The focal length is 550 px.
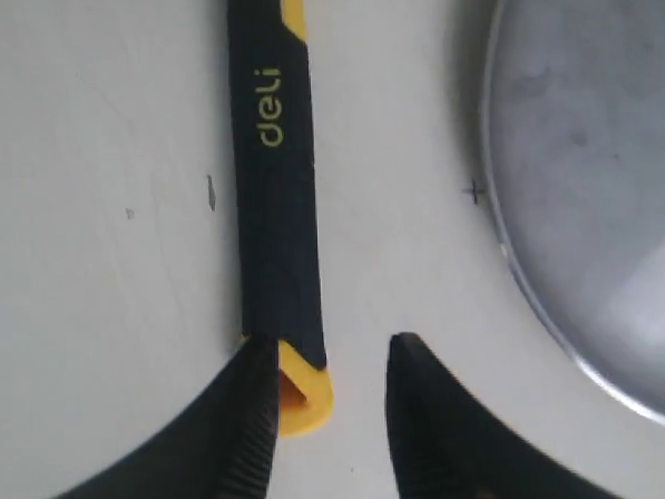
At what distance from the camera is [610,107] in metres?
0.221

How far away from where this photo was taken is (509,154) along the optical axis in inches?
8.61

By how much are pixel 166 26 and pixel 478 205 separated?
14.2 centimetres

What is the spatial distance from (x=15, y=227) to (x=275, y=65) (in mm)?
121

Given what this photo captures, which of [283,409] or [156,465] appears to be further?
[283,409]

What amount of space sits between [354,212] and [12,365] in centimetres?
15.1

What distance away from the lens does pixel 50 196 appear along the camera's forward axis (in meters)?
0.215

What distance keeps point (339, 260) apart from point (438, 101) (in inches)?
2.98

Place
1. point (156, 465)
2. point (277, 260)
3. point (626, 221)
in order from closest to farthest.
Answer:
point (156, 465) < point (277, 260) < point (626, 221)

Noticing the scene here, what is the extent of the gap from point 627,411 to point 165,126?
0.231m

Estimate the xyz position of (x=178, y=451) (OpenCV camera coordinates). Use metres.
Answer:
(-0.020, 0.027, 0.075)

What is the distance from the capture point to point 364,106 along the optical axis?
0.715 ft

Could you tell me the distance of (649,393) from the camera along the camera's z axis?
0.236 m

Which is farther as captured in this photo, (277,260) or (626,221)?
(626,221)

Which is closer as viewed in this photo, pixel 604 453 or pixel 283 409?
pixel 283 409

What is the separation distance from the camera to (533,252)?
0.742 ft

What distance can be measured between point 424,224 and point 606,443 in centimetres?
12.8

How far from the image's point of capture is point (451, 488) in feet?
0.229

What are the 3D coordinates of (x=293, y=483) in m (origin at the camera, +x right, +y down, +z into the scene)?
(-0.017, 0.100, 0.242)

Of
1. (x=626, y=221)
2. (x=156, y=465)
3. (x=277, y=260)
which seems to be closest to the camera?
(x=156, y=465)

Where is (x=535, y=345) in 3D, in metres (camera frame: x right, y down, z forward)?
(0.087, 0.041, 0.239)

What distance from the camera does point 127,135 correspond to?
8.41 inches

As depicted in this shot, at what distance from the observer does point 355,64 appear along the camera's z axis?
0.705ft
